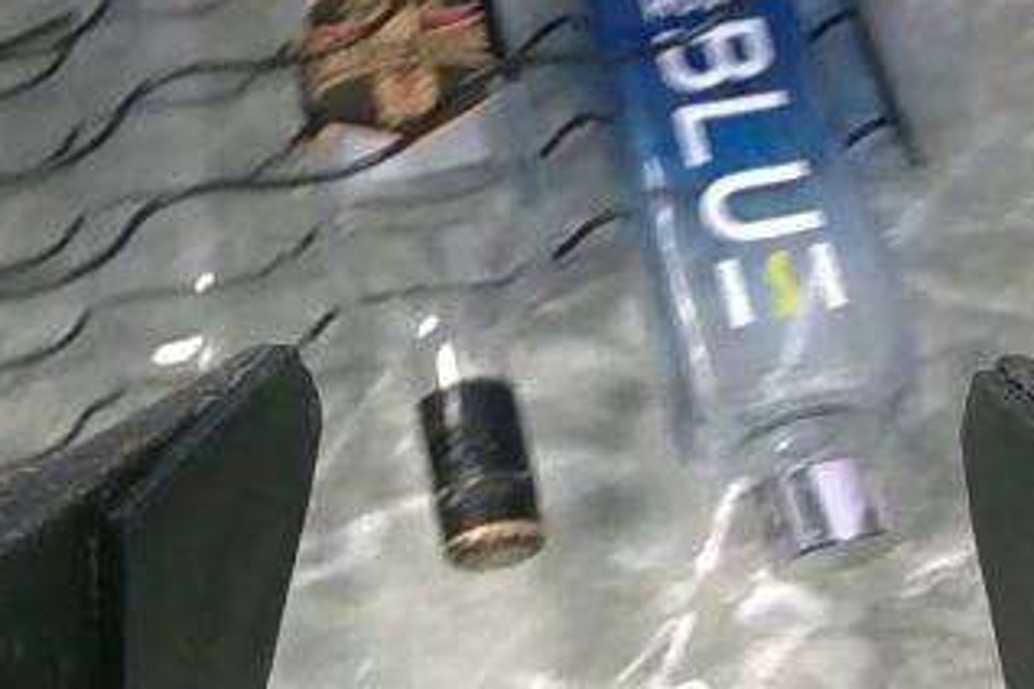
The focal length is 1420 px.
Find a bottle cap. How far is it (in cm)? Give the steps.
Position in the image: (479, 466)
Opposite edges: (463, 381), (498, 566)
Span in pixels = √((498 - 463)² + (566 - 381)²) = 188 px
Real span ≈ 5.0 cm
Distance = focal length · real span / span in pixels = 1420 · 5.0 / 188 = 37.8 cm
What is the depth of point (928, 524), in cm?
40.4
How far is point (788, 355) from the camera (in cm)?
35.1
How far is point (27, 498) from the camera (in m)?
0.102
